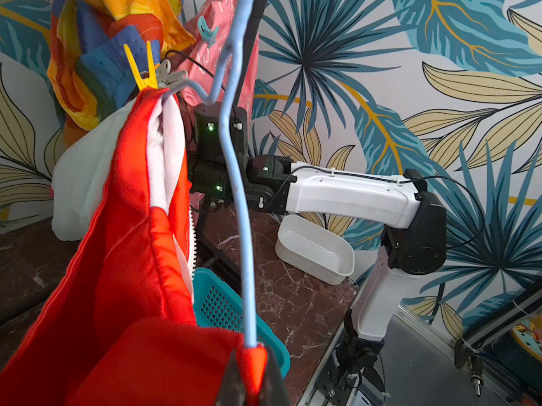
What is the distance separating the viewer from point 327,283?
2.807 feet

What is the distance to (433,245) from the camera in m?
0.424

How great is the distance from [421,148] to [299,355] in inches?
22.14

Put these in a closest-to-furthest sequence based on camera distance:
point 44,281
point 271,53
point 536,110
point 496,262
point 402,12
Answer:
1. point 44,281
2. point 536,110
3. point 402,12
4. point 496,262
5. point 271,53

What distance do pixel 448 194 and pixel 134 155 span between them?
773 mm

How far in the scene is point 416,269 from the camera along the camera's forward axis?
0.448 metres

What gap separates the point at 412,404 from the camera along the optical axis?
0.669m

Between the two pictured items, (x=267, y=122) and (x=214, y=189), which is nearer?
(x=214, y=189)

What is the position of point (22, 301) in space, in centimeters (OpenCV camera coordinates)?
(-48.2, 17.8, 50.2)

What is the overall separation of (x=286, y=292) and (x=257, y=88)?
0.622 metres

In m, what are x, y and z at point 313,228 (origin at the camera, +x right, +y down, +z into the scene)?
(0.137, 0.079, 0.947)

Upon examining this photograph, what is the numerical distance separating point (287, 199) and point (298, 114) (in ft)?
1.810

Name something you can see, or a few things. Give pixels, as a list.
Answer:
- yellow clothespin (147, 83)
- red jacket (134, 253)

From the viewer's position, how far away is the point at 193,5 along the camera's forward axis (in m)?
0.742

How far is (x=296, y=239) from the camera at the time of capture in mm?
933

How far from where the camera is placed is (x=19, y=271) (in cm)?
55.2

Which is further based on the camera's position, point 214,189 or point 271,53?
point 271,53

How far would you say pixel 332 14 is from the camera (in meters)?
0.734
